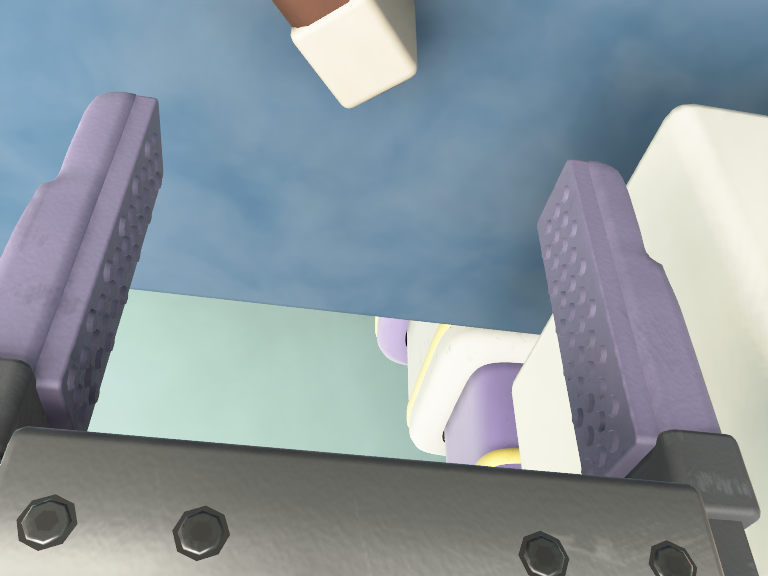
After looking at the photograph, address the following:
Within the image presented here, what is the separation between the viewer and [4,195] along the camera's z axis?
301 mm

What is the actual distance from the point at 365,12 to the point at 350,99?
0.03 m

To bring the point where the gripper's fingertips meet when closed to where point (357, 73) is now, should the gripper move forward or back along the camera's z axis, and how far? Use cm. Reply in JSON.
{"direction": "forward", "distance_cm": 7.9}

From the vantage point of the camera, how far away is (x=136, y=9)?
23.8 centimetres

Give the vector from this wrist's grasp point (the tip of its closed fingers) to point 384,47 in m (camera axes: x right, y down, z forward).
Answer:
(0.004, -0.045, 0.073)

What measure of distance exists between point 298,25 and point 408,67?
3.3 centimetres

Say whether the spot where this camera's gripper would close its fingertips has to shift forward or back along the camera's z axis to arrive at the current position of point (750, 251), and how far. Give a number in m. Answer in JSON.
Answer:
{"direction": "forward", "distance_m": 0.024}

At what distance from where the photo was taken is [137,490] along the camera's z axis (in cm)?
6.5

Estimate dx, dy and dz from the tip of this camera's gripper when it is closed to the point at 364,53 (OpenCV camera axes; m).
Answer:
(-0.002, -0.044, 0.075)

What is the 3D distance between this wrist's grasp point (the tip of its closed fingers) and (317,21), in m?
0.09

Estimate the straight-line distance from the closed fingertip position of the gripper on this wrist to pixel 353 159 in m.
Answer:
0.16

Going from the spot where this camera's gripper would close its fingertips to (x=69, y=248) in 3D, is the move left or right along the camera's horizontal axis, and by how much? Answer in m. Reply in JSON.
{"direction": "left", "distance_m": 0.037}

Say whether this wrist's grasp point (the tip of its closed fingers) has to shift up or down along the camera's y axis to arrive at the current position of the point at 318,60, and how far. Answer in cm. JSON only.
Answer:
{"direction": "up", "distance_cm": 4.2}

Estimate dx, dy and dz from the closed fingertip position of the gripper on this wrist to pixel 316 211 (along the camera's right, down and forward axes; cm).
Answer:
(-2.5, -1.1, 17.9)

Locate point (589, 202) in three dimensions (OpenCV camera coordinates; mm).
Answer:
(34, -14, 120)

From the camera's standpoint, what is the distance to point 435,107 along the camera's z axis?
26.7 cm

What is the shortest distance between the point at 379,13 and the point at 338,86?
0.082ft

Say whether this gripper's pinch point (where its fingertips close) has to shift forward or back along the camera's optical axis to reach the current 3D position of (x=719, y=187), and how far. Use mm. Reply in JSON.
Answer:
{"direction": "forward", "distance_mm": 37}

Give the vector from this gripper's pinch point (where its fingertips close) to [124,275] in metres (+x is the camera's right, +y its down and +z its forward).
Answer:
(-0.034, 0.020, -0.024)

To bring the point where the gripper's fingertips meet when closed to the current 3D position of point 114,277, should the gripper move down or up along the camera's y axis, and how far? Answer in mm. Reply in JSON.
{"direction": "down", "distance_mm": 20}
